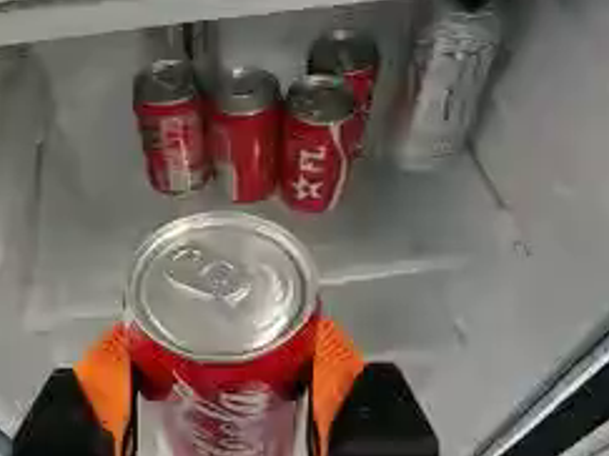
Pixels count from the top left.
Q: If the red can located at x=169, y=106 were dragged vertically to the bottom of the photo, would the bottom-right quarter contain it?
1. yes
2. no
A: 2.
Q: For an arm entering from the right edge of the camera's view, which of the silver can located at x=447, y=71 or the red can located at x=169, y=106 is first in line?
1. the red can
2. the silver can
A: 2.
Q: Suppose two copies of the silver can located at x=447, y=71 slid sideways at the same speed in opposite directions. Which way, left or right, is the one that exits the photo first going?
1. right
2. left
A: 1.
